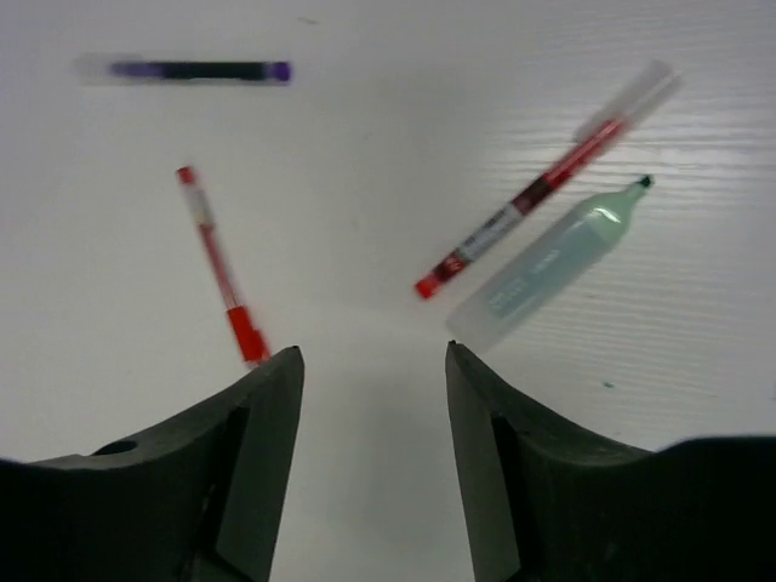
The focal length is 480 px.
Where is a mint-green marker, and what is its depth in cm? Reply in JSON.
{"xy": [597, 223], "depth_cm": 20.4}
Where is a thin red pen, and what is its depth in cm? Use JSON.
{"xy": [249, 338], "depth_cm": 25.4}
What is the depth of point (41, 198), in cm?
29.8
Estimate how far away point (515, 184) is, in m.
0.214
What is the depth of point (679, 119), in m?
0.194
